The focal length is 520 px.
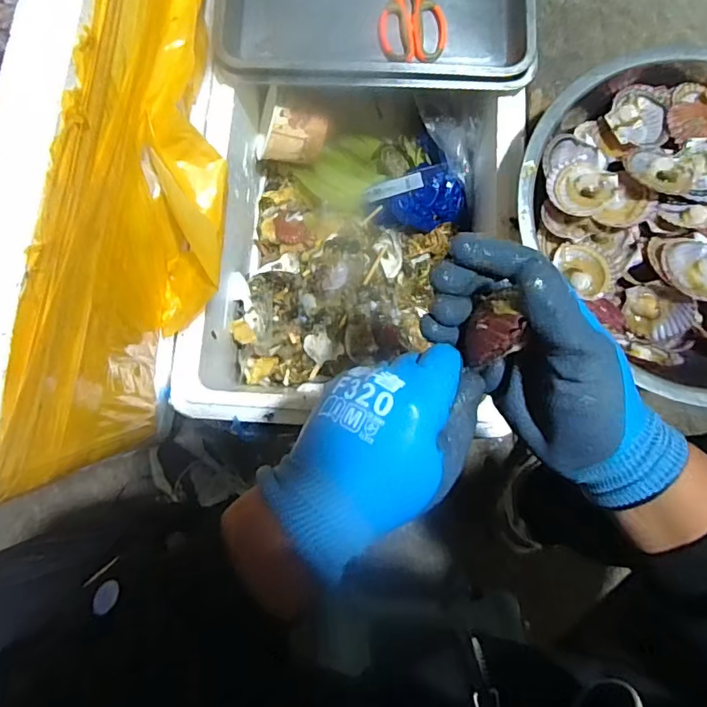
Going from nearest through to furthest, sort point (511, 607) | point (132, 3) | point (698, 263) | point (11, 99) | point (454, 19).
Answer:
point (11, 99), point (132, 3), point (698, 263), point (454, 19), point (511, 607)

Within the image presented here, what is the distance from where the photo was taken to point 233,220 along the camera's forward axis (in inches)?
26.44

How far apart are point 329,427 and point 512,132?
18.57 inches

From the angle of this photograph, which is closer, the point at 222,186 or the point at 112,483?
the point at 222,186

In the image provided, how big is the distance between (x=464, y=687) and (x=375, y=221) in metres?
0.536

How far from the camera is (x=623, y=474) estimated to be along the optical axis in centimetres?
31.6

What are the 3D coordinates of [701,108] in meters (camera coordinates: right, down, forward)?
(0.376, -0.267, 0.516)

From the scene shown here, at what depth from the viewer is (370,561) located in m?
0.816

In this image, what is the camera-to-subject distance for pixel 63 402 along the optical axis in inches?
15.04

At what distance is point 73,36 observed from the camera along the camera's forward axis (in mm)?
316

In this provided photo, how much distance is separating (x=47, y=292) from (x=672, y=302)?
567mm

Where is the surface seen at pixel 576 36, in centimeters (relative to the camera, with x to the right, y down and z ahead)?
(41.6, -59.5, 87.2)

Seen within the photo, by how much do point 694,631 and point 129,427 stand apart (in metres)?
0.452

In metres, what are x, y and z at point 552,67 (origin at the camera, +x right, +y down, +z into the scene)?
(0.370, -0.536, 0.878)

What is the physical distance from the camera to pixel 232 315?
0.720 metres

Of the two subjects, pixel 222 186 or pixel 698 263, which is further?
pixel 698 263

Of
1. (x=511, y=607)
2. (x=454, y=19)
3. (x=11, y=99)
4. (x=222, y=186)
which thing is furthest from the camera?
(x=511, y=607)

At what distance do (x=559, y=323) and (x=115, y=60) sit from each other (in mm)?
366

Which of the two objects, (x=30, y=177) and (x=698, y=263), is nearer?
(x=30, y=177)

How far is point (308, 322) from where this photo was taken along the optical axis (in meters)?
0.693

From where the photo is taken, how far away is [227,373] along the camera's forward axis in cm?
72.7

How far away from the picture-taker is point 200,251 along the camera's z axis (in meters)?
0.487

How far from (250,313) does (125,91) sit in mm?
375
